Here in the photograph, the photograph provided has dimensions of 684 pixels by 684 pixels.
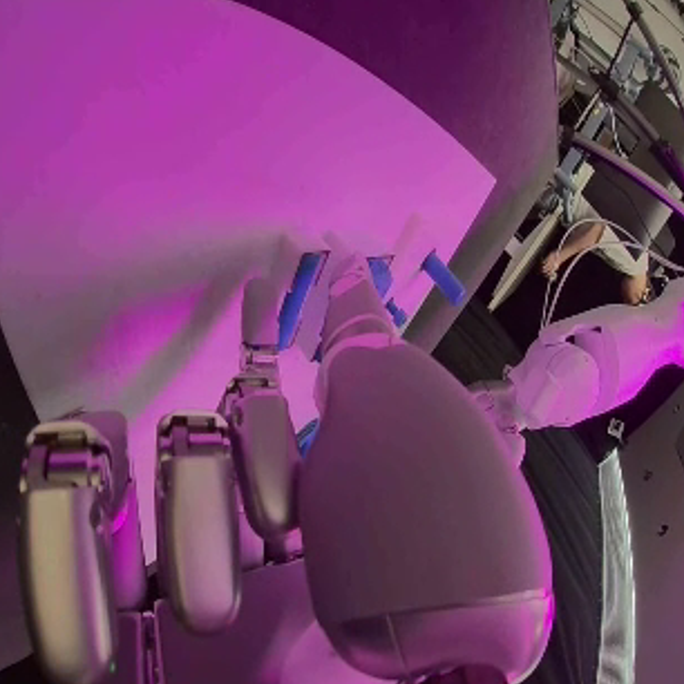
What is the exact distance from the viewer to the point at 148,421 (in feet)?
0.431

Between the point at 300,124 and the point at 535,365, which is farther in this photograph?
the point at 535,365

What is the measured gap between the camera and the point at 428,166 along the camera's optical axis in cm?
18.3

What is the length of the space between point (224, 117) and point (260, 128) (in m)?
0.014

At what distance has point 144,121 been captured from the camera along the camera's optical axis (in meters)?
0.062

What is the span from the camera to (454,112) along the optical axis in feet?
0.557

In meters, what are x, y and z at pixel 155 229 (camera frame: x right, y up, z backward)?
(-0.059, 0.031, -0.083)

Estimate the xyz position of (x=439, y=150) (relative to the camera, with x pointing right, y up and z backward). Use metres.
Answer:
(0.065, 0.101, -0.181)

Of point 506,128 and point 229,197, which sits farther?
point 506,128

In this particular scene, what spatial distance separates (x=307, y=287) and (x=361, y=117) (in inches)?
2.69

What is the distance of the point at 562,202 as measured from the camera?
1.236 meters

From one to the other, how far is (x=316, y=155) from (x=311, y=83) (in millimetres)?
26

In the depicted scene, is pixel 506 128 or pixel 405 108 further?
pixel 506 128

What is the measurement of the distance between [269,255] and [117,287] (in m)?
0.067

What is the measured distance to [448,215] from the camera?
258mm

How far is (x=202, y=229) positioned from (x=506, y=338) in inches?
88.80

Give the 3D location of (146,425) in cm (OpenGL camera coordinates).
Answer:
(-10.2, -3.3, -13.2)

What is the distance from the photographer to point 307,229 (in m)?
0.140

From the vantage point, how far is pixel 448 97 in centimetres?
15.5

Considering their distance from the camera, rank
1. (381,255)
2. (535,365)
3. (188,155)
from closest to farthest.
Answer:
(188,155) < (381,255) < (535,365)

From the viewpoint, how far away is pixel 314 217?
13.8 centimetres

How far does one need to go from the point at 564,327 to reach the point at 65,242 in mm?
493

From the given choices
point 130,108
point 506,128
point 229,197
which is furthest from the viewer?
point 506,128
